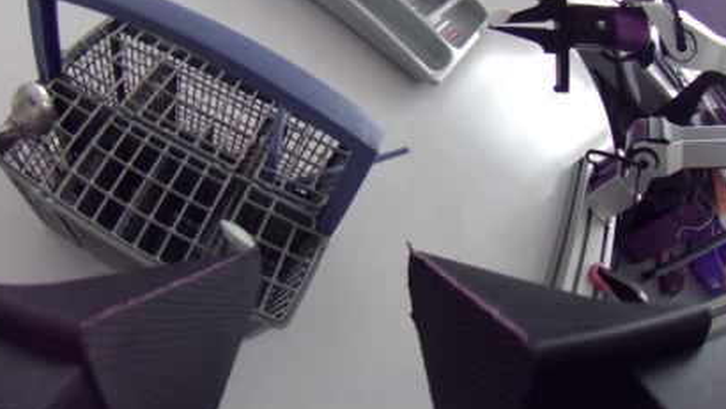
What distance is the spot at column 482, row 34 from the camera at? ~0.651 m
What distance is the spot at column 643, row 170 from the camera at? ~0.459 m
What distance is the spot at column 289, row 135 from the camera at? ~0.261 m
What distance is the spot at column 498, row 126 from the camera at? ~0.549 m
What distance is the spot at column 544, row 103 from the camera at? ~0.638 m
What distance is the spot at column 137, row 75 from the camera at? ~0.235 m
